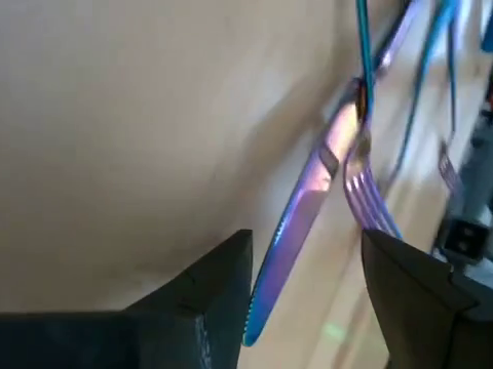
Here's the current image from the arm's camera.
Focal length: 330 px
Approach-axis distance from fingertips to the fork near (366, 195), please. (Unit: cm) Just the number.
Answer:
7.0
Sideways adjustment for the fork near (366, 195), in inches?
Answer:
right: 1.5
